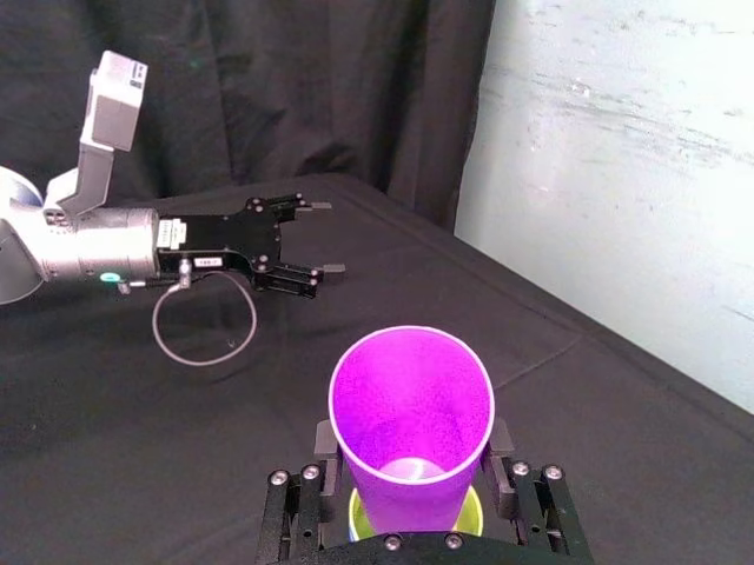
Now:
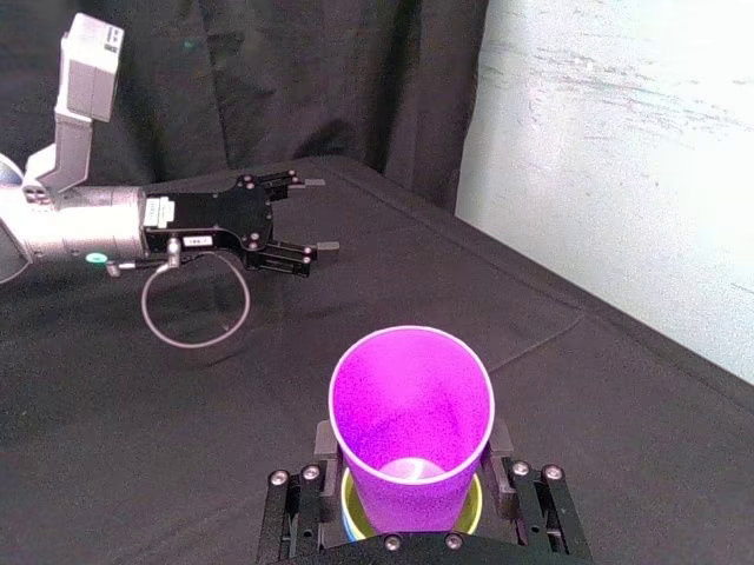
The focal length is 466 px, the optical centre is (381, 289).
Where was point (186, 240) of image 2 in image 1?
[197, 261]
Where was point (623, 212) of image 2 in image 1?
[619, 234]
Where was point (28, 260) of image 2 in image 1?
[43, 279]
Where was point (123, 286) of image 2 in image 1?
[132, 304]
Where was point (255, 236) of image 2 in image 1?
[263, 258]
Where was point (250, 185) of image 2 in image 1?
[259, 208]
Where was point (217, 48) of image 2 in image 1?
[225, 69]
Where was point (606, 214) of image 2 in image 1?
[602, 236]
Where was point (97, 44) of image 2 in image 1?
[123, 80]
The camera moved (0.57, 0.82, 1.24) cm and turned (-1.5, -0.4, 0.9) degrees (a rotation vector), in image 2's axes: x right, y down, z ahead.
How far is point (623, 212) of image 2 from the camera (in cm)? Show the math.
In image 1: (619, 234)
Lens distortion: small
Corrected for the turn = (619, 234) rotated by (1.5, 0.4, -0.9) degrees = (623, 218)
Disparity in y = 218 − 212 = 6 px, too small to triangulate
Estimated depth ≈ 73.7 cm
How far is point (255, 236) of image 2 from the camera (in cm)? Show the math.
In image 1: (263, 258)
Lens distortion: small
Corrected for the turn = (263, 258) rotated by (1.5, 0.4, -0.9) degrees = (266, 248)
Disparity in y = 248 − 236 = 12 px
Pixels from centre = 248 − 289 = -41 px
Depth = (focal length × move down − pixels from centre × move ahead) ÷ disparity = (466 × 0.82 − (-41) × 1.24) ÷ 12 = (382.12 − (-50.84)) ÷ 12 = 432.96 ÷ 12 = 36.1 cm
